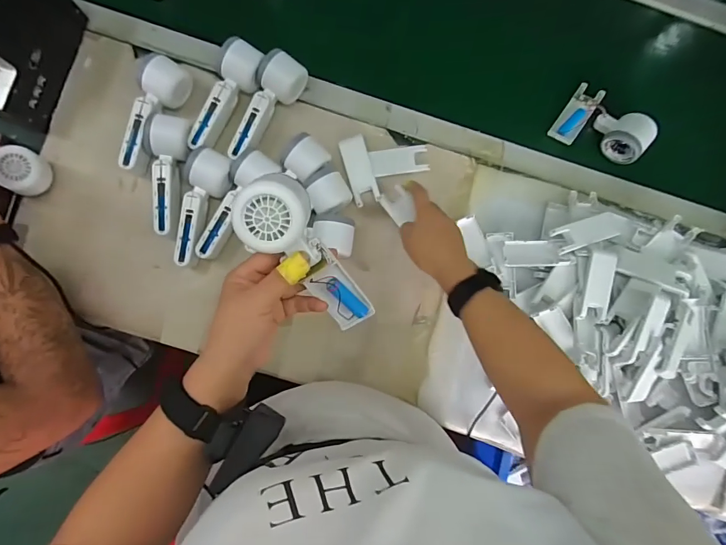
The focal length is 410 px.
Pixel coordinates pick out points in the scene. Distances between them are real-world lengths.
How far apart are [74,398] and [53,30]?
47.7 centimetres

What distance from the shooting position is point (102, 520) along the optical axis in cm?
30.6

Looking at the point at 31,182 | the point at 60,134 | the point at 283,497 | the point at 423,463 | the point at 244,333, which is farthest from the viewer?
the point at 60,134

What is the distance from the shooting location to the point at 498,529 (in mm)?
233

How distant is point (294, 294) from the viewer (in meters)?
0.392

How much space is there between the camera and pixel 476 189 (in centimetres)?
62.8

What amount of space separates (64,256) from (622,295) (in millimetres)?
800

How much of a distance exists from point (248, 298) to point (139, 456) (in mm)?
152

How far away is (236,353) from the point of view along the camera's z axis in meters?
0.334

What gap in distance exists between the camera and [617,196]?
64.8 centimetres

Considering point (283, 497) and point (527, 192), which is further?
point (527, 192)

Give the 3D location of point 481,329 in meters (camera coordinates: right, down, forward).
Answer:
(0.128, 0.061, 0.446)

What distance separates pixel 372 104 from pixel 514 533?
562 millimetres

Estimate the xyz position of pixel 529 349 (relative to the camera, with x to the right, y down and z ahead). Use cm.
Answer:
(16.5, 7.6, 41.1)

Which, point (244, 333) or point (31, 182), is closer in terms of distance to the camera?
point (244, 333)

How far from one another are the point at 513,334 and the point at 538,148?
1.157 ft

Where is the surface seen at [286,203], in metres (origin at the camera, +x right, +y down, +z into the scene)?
(-0.059, -0.054, 0.319)

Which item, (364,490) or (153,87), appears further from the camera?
(153,87)

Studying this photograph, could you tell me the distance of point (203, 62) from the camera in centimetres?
60.9

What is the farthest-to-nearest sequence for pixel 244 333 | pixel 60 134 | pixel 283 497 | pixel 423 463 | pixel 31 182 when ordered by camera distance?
pixel 60 134
pixel 31 182
pixel 244 333
pixel 423 463
pixel 283 497

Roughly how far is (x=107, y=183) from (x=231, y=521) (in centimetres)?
53.9

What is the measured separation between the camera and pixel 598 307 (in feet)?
1.890

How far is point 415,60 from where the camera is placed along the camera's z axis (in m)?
0.610
